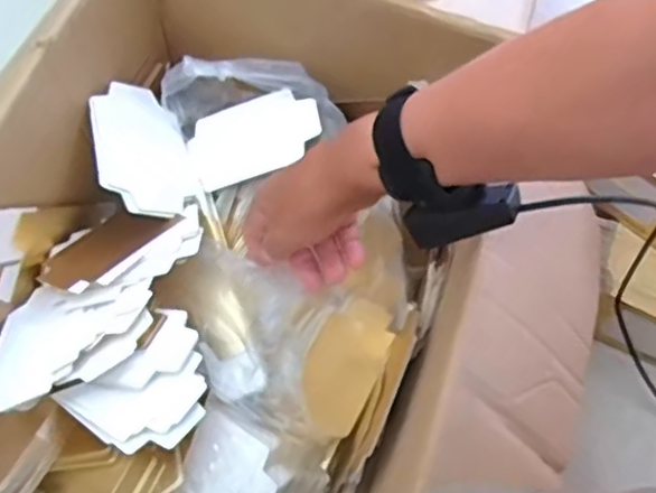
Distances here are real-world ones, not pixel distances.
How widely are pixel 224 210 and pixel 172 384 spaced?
174mm

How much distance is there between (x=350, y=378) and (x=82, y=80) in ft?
1.10

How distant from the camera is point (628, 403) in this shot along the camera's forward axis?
691 millimetres

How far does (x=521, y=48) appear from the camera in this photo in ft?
1.05

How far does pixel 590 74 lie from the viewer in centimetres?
30.0

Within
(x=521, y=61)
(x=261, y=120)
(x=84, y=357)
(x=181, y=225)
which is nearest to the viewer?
(x=521, y=61)

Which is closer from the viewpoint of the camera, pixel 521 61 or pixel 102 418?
pixel 521 61

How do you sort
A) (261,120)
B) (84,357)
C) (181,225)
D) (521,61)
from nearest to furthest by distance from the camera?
(521,61) → (84,357) → (181,225) → (261,120)

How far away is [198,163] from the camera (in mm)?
616

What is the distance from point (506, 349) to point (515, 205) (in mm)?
99

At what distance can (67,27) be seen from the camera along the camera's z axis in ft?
1.74

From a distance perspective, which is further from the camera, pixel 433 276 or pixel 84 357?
pixel 433 276

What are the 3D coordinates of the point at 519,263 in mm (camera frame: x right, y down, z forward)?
(131, 12, 478)

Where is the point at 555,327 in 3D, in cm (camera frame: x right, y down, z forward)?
(16.6, 5.9, 51.0)

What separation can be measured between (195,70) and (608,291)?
0.43 m

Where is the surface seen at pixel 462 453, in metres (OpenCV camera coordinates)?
(0.080, 0.123, 0.415)

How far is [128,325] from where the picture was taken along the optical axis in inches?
19.89

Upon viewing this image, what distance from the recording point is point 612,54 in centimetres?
29.0

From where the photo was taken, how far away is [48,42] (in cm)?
51.6

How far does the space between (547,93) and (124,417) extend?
35.3 centimetres

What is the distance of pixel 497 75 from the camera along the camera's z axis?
0.33 meters

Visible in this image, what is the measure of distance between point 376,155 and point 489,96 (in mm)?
88

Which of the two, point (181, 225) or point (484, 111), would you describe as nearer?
point (484, 111)
